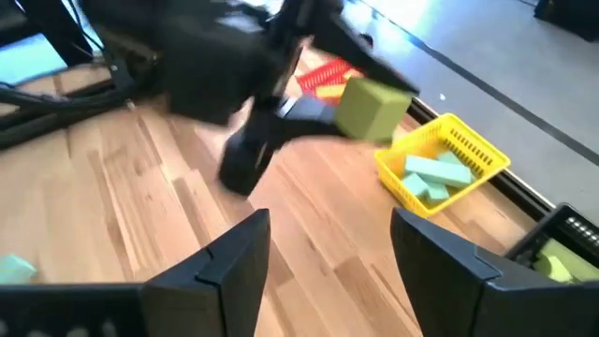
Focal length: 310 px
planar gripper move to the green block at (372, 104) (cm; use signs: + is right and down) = [4, -2]
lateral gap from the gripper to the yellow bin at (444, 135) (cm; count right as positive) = 21
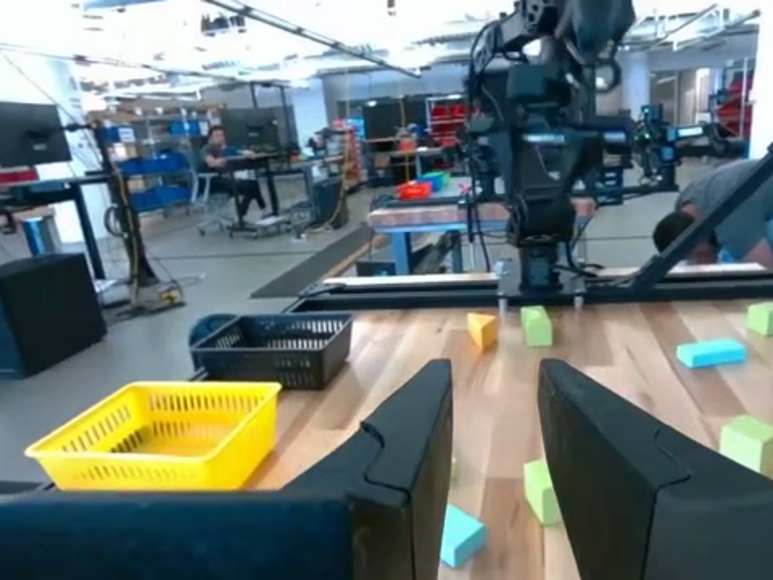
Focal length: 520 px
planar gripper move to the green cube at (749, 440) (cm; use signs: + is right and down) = [20, 17]
